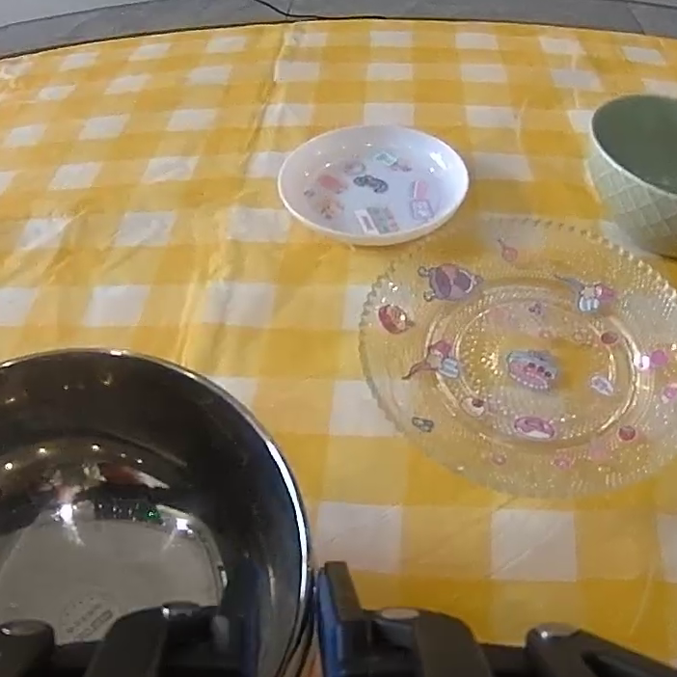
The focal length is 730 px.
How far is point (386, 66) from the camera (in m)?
0.466
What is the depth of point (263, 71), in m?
0.477
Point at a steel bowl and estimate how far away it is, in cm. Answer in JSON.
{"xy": [72, 490], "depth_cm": 18.8}
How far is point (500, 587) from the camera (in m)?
0.242
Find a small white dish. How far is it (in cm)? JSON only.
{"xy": [362, 185], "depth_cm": 38.0}
